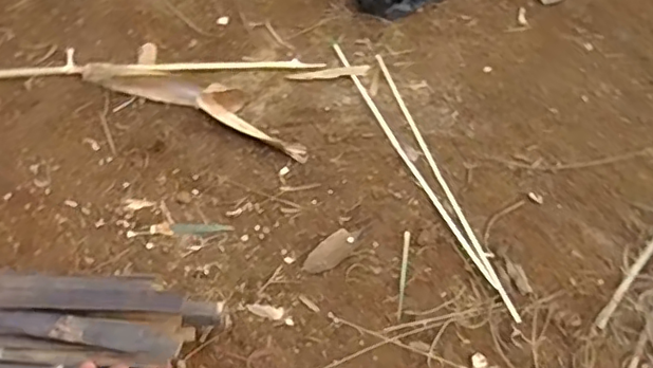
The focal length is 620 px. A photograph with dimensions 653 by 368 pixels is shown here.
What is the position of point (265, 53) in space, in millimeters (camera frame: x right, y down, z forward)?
(-145, -312, 1473)

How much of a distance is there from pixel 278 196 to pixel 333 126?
0.733ft

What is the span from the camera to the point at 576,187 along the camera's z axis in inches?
48.76

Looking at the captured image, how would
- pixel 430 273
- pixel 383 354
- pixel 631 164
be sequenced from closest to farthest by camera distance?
pixel 383 354, pixel 430 273, pixel 631 164

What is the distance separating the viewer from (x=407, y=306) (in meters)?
1.024

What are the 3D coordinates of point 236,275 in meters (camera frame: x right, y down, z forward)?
(-0.158, 0.160, 1.078)

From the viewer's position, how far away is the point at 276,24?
1.565 meters

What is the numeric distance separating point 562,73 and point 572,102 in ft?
0.317

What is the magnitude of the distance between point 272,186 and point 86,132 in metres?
0.408

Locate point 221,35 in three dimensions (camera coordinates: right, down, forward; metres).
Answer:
(-0.259, -0.366, 1.521)

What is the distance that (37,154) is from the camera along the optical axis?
1.225 m

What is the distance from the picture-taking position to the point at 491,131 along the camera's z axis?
1.342 meters

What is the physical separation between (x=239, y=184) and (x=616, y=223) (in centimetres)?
73.5

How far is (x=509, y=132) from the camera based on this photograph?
1.338m

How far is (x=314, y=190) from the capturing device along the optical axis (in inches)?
47.94

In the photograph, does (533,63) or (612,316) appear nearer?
(612,316)

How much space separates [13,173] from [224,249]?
0.442m

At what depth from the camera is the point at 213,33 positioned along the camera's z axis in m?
1.528

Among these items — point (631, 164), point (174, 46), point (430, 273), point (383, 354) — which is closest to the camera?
point (383, 354)

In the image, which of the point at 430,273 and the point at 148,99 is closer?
the point at 430,273

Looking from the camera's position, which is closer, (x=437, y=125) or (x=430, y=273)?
(x=430, y=273)

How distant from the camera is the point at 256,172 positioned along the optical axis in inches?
49.10

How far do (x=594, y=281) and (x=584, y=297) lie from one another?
1.65 inches
